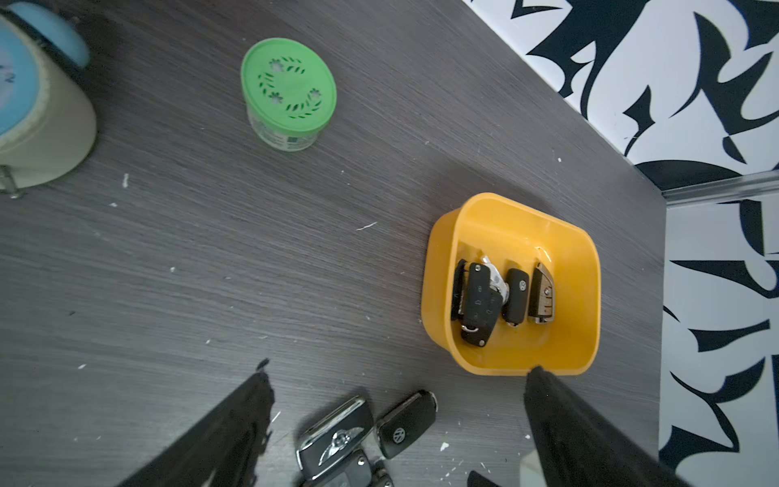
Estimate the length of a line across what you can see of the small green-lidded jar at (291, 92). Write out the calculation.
True size: about 6.9 cm
Opposite edges: (246, 102), (334, 84)
Size in pixels = sqrt((334 - 246)^2 + (102 - 84)^2) = 90 px
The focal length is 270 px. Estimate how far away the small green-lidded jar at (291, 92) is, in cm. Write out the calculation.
Distance from the camera = focal length * true size / size in pixels = 270 * 6.9 / 90 = 20.7 cm
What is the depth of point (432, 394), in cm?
28.9
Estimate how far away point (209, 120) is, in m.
0.226
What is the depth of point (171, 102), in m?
0.215
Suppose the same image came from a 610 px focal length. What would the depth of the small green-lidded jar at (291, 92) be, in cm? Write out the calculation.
Distance from the camera = focal length * true size / size in pixels = 610 * 6.9 / 90 = 46.8 cm
